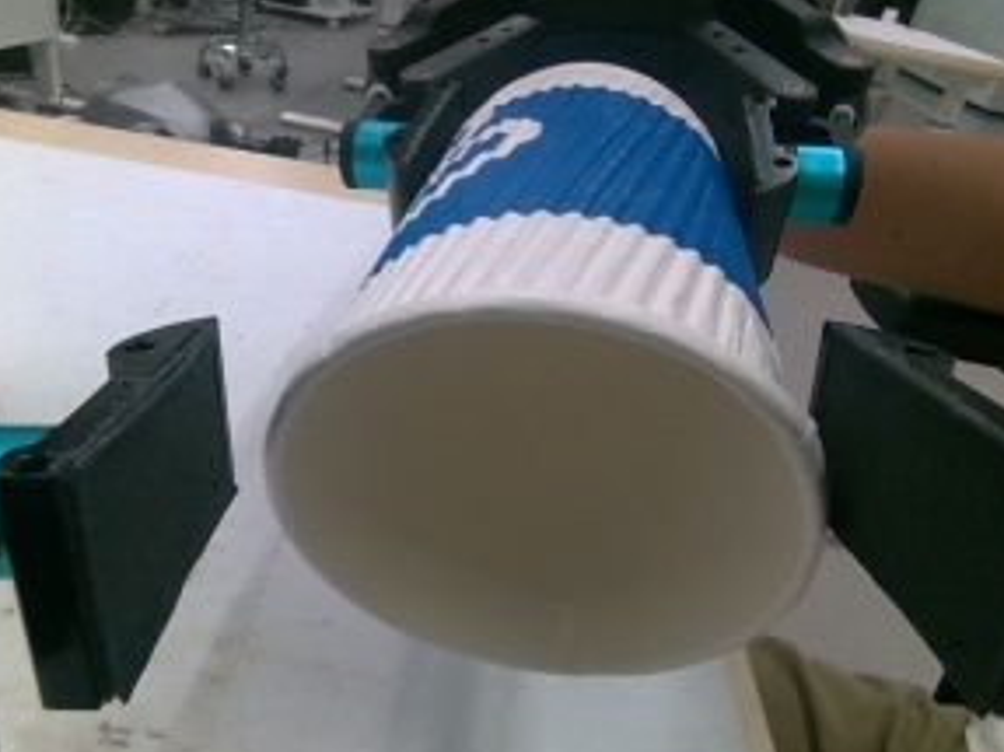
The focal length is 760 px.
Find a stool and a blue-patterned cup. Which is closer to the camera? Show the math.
Stool: at (232, 50), depth ≈ 318.7 cm
Blue-patterned cup: at (543, 438), depth ≈ 9.7 cm
Depths: 9.7 < 318.7
Answer: blue-patterned cup
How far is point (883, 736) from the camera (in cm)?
31.0
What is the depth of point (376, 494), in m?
0.10
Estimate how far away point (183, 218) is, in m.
0.44
